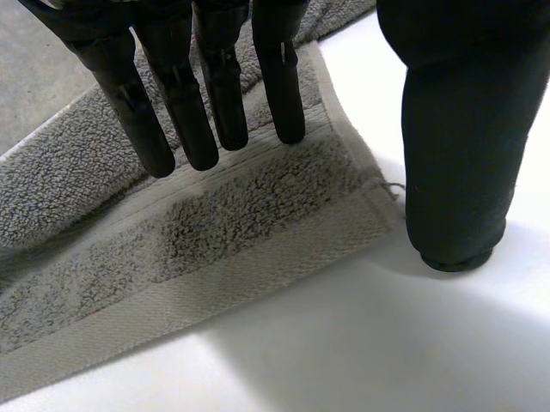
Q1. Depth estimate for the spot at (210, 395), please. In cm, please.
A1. Around 26.7 centimetres

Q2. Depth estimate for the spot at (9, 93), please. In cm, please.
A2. Around 55.9 centimetres

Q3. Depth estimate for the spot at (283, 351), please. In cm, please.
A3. Around 26.7 centimetres

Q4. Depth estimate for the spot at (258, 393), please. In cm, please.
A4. Around 25.7 centimetres

